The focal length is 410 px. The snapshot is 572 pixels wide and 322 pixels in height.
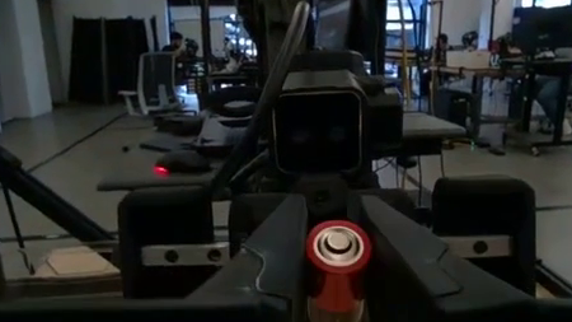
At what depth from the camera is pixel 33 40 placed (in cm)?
540.4

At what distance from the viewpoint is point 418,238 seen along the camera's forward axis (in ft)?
0.26

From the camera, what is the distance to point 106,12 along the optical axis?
221.93 inches

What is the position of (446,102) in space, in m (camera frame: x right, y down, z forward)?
(1.983, -0.724, 5.057)

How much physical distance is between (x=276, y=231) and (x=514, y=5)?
665.5cm

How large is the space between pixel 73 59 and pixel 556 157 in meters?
6.07

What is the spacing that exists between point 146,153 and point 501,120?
16.064ft

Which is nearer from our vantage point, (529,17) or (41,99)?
(529,17)

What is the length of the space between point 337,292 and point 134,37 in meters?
6.04

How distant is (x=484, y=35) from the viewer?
5648 millimetres

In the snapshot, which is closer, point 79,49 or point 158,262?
point 158,262

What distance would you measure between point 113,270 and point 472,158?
430.4 centimetres

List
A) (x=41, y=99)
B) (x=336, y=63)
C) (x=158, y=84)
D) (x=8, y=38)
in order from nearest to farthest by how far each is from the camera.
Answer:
1. (x=336, y=63)
2. (x=158, y=84)
3. (x=8, y=38)
4. (x=41, y=99)

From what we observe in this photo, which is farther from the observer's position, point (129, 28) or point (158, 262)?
point (129, 28)

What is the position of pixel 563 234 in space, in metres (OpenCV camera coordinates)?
(1.764, 0.468, 2.614)

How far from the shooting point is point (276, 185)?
21.4cm

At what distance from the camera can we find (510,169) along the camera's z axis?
12.742 ft

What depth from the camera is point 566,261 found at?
2314mm

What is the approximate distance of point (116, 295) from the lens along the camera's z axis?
1.774ft

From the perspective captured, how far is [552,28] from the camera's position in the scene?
4223 millimetres

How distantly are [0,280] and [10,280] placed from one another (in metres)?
0.04

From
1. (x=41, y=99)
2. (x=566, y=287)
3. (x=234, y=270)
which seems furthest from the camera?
(x=41, y=99)

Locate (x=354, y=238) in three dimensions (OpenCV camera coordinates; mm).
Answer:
(15, 17, 92)
